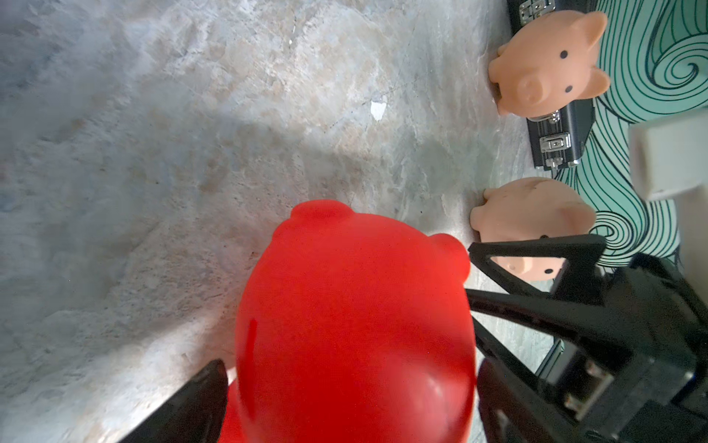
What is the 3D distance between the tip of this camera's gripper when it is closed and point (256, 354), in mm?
35

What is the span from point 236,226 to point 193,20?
0.319 feet

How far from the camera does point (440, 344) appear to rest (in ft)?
0.29

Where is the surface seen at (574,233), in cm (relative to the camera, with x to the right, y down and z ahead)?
(21.3, 0.7, 23.3)

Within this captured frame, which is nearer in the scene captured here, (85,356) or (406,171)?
(85,356)

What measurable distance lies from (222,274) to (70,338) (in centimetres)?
5.7

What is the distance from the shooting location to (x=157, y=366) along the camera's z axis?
0.372ft

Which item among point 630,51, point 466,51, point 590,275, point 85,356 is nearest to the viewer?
point 85,356

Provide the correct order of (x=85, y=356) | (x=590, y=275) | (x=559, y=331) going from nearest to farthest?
(x=85, y=356) → (x=559, y=331) → (x=590, y=275)

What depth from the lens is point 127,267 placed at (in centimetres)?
10.7

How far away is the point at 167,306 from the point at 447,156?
0.893 ft

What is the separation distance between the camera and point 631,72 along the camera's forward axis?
50.0 cm

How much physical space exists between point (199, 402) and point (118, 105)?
11.6cm

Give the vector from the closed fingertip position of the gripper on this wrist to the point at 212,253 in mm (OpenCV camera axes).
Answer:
(-70, -37, 32)

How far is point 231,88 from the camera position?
0.13 m

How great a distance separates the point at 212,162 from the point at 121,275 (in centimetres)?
6.1

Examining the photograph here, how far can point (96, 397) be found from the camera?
0.10 meters

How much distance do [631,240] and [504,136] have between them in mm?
425

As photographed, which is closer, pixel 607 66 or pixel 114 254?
pixel 114 254

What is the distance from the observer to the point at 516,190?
279 mm

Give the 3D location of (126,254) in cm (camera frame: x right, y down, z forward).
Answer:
(-9.6, 1.1, 10.7)

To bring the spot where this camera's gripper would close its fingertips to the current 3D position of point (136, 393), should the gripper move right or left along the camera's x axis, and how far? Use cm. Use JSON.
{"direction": "left", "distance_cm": 9.3}

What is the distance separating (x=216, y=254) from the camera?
0.13 metres

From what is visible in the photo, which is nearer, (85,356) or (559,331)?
(85,356)

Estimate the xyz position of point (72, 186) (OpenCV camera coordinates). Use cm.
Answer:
(-10.8, -1.5, 9.7)

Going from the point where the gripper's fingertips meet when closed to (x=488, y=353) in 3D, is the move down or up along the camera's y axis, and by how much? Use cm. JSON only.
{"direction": "down", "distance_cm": 1.9}

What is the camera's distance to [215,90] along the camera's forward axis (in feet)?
0.42
